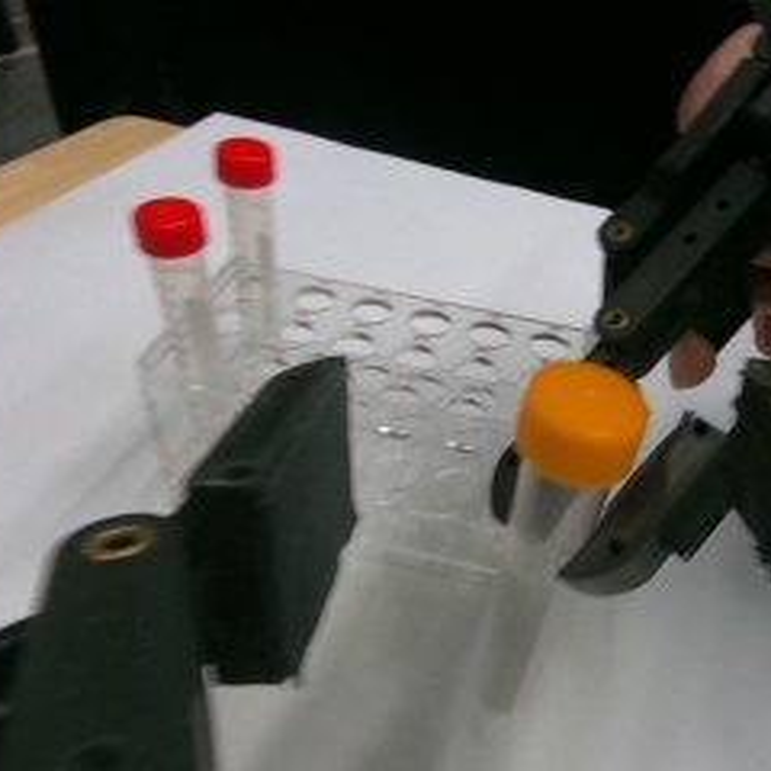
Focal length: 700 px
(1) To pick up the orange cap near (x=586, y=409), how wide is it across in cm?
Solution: 1.9 cm
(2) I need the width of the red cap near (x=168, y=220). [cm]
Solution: 1.7 cm
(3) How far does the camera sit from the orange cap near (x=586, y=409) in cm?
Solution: 11.2 cm
